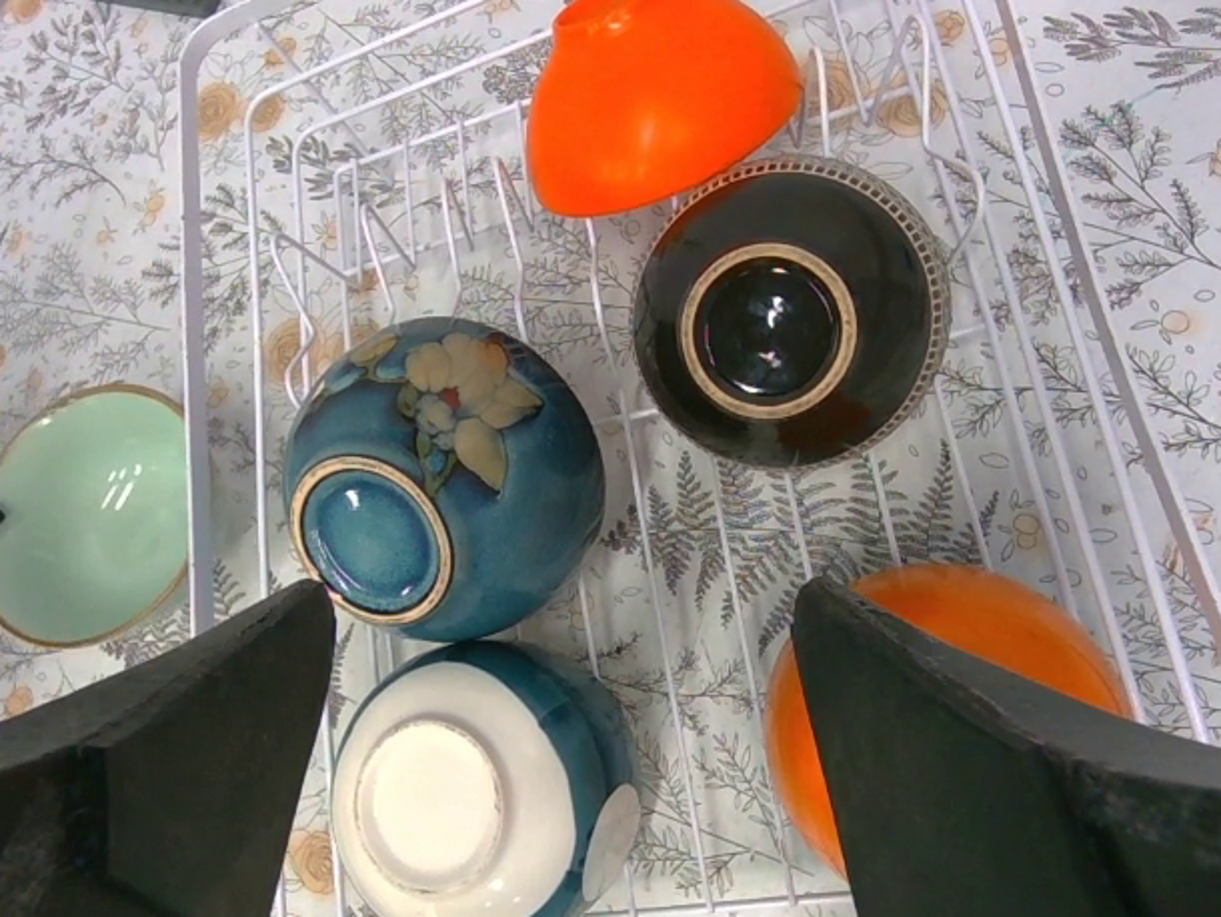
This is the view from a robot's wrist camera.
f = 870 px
**Question:** Would the black bowl at (791,299) go between two walls 200 millimetres apart?
**Answer:** Yes

**Question:** How far from the camera would you say the black bowl at (791,299) is (mm)? Just the number.
**Answer:** 259

**Question:** which of the mint green bowl at (79,569) and the dish rack does the camera see from farther away
**Answer:** dish rack

